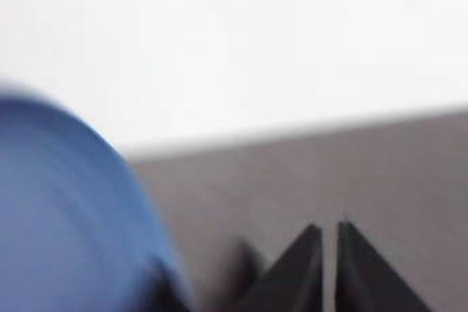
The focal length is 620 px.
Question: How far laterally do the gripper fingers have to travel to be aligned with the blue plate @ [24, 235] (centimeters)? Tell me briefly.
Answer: Probably 15.7 cm to the left.

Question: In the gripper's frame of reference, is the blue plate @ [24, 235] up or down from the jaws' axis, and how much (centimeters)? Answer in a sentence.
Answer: It's 11.2 cm down in the gripper's frame.

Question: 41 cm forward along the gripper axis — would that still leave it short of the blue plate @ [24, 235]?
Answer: No.

